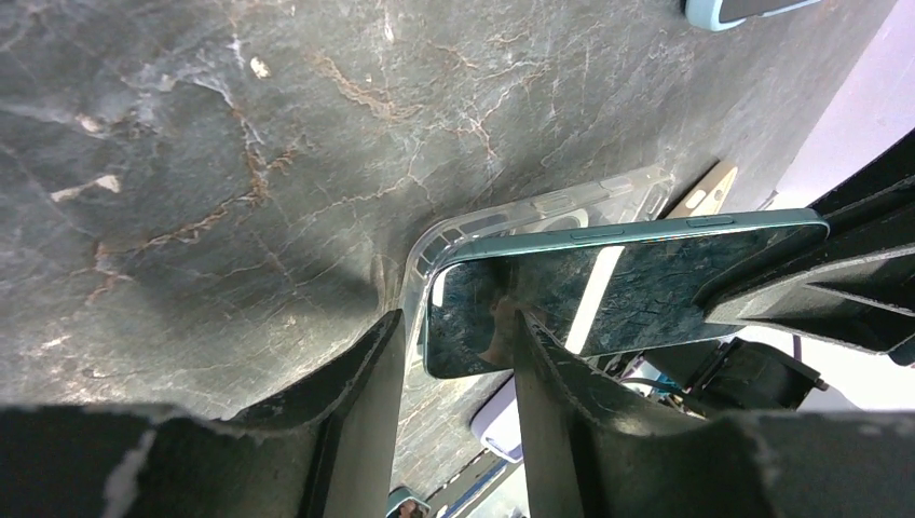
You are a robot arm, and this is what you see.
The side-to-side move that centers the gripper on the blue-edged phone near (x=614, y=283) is 5.4 cm right.
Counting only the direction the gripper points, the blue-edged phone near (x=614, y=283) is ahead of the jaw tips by 1.7 cm.
